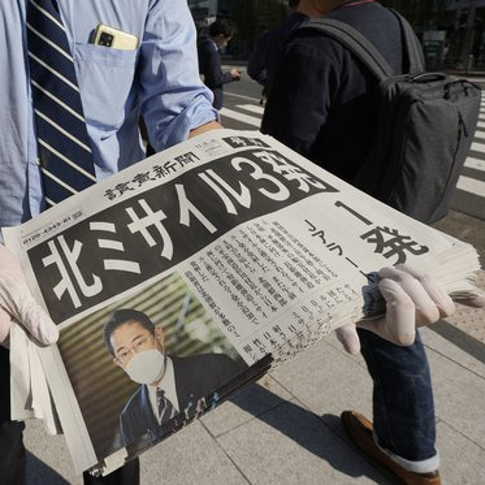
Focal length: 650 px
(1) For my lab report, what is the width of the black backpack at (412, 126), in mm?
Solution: 244 millimeters
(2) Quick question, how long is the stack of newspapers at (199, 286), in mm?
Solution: 453 millimeters
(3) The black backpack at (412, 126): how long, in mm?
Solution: 369 millimeters
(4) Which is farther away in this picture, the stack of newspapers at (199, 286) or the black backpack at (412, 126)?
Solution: The black backpack
